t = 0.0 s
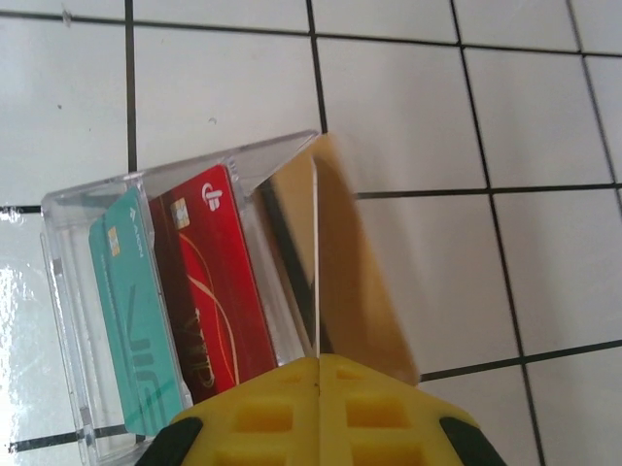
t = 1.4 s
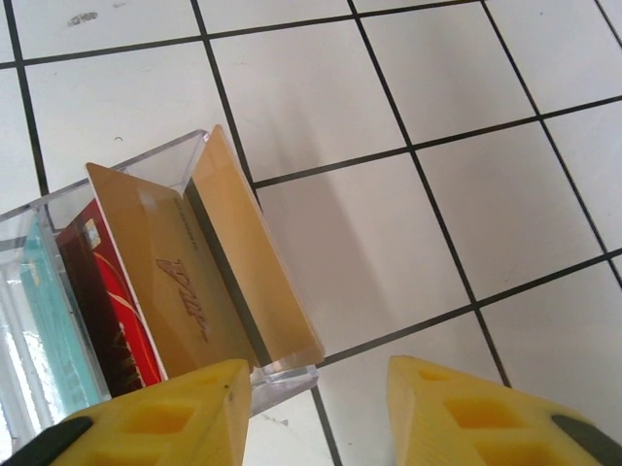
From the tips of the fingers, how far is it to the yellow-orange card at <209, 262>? Around 0.08 m, I'd say.
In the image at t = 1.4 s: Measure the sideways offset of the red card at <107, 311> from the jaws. About 0.08 m to the left.
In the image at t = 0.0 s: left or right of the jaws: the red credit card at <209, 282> I'm going with left.
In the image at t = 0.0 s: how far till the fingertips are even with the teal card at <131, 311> It's 0.05 m.
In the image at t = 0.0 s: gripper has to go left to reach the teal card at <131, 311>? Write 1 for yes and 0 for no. 1
